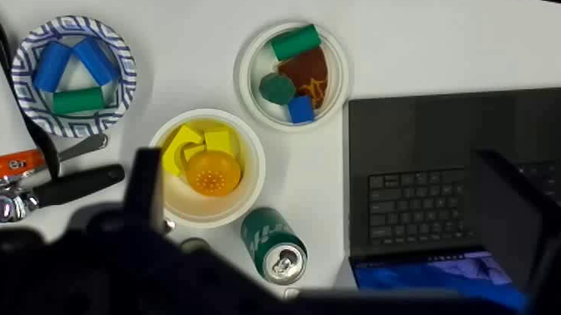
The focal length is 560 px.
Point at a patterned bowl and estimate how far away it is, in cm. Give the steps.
Pixel: (76, 125)
Edge pixels: (12, 77), (136, 77)
Span in pixels = 136 - 12 = 124 px
True span ≈ 14.8 cm
Distance = focal length * true span / span in pixels = 560 * 14.8 / 124 = 66.8 cm
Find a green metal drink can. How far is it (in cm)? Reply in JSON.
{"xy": [275, 247], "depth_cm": 67.0}
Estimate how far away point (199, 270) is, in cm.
9.3
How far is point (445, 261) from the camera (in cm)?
79.7
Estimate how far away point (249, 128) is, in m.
0.715
